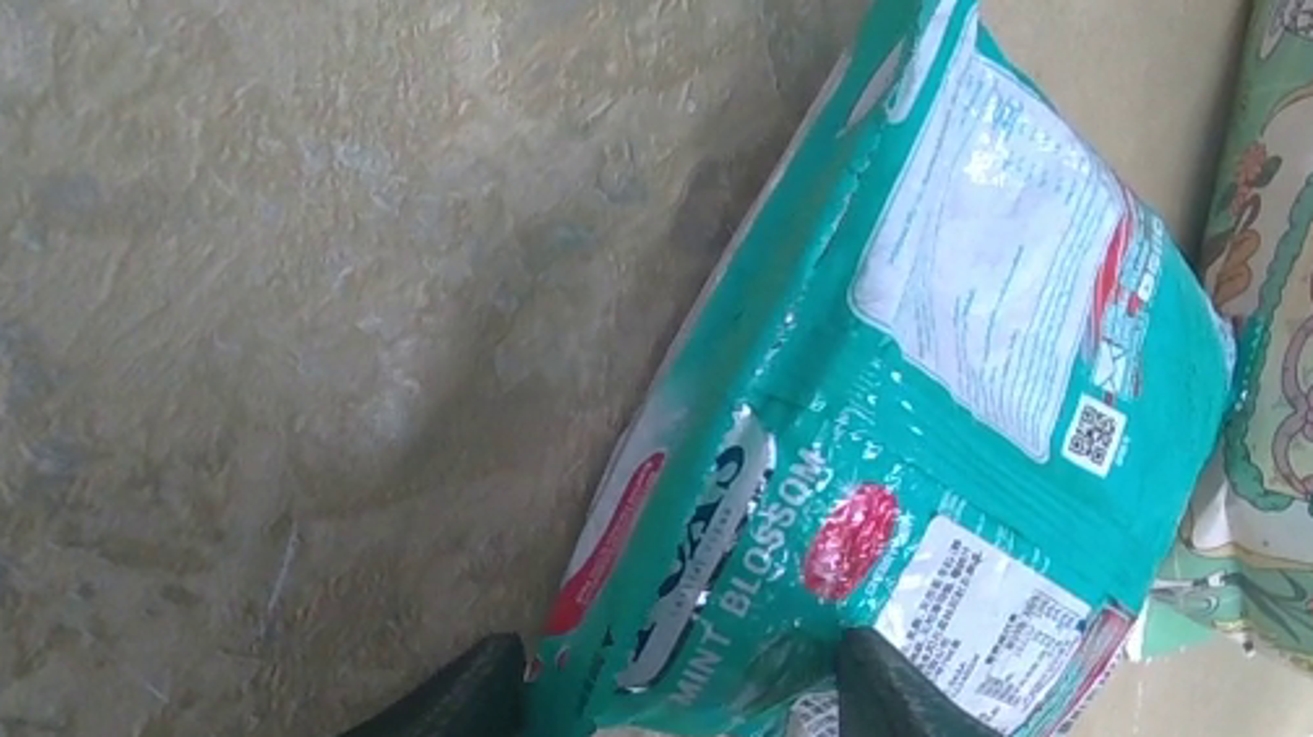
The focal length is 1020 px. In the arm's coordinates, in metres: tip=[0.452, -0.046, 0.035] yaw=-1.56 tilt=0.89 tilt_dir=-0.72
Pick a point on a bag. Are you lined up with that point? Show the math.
Bag: at (926, 423)
Where the gripper would land if lowered vertically: (678, 653)
Offset right in the image ≈ 0.026 m
Offset up in the image ≈ 0.034 m
Image right, in the arm's axes = (cos(yaw), sin(yaw)) = (cos(-1.56), sin(-1.56)) = (0.011, -1.000)
Image up, in the arm's axes = (-sin(yaw), cos(yaw)) = (1.000, 0.011)
Move = offset right × image right + offset up × image up = 0.026 × (0.011, -1.000) + 0.034 × (1.000, 0.011) = (0.034, -0.026) m
Target = tip + move = (0.452, -0.046) + (0.034, -0.026) = (0.486, -0.072) m
Distance to move = √(0.034² + (-0.026)²) = 0.043 m
Lined up (within 0.02 m)? 0.043 ≥ 0.02, so no
